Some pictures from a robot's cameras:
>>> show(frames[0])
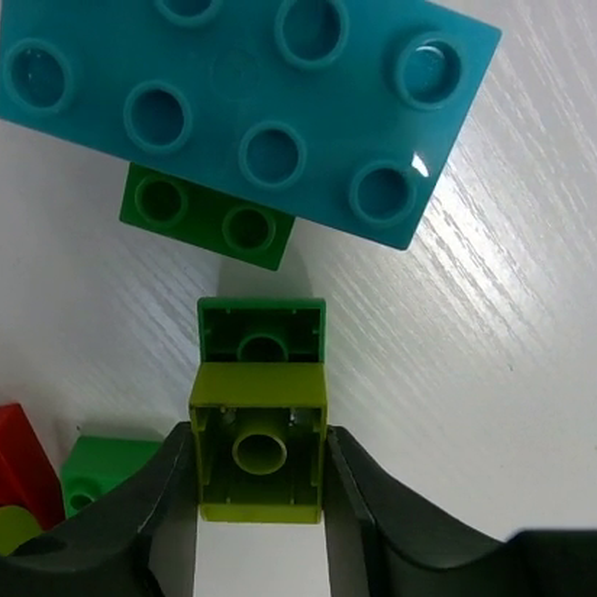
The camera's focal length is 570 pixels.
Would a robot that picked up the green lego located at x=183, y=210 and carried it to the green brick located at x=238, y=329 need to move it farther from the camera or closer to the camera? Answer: farther
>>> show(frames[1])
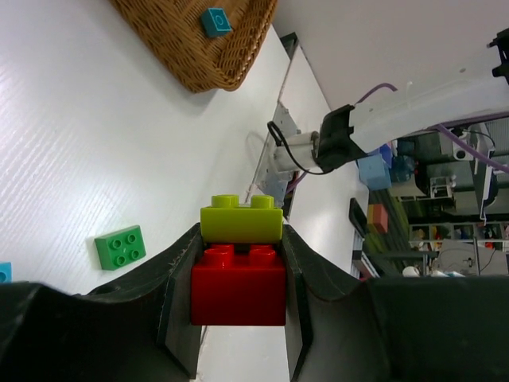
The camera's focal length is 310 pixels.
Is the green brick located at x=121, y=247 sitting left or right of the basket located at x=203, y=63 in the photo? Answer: left
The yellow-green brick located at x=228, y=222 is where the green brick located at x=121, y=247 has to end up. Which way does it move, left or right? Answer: right
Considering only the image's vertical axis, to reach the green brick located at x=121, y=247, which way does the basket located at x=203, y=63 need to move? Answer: down
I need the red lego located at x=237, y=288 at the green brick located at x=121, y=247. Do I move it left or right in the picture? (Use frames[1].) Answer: left
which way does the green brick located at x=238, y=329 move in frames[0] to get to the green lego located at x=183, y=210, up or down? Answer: up
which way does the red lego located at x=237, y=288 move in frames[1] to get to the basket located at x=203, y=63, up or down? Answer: up
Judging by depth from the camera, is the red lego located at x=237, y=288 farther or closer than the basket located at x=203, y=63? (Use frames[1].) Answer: closer
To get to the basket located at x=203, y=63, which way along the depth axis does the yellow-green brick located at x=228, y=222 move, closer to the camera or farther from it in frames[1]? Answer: farther
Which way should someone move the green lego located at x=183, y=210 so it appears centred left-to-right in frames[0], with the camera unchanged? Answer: right
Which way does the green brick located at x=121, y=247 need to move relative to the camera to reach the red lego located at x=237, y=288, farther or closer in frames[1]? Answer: closer
